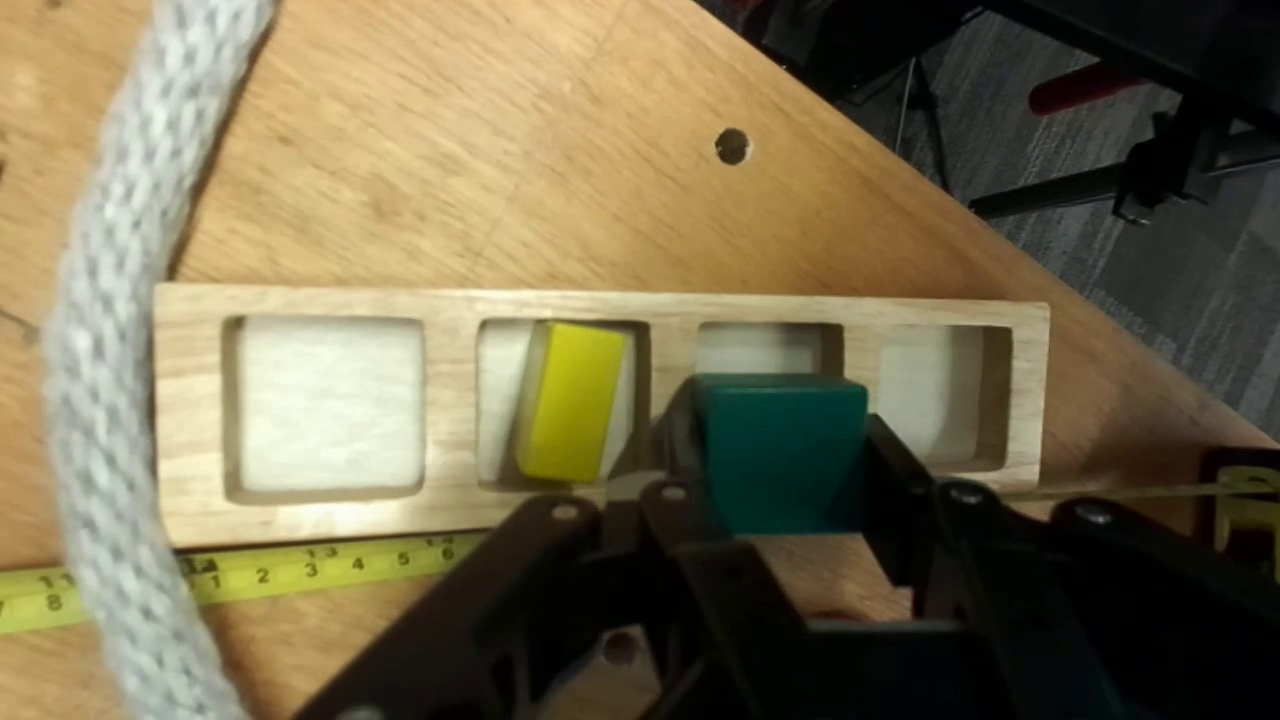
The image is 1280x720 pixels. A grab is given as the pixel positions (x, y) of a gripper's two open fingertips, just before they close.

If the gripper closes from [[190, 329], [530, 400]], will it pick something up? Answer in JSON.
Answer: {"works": false, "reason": "finger_hits_object"}

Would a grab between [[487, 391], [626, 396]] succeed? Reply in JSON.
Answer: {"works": true}

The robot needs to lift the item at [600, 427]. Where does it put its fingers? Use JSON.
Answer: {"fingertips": [[470, 390], [641, 412]]}

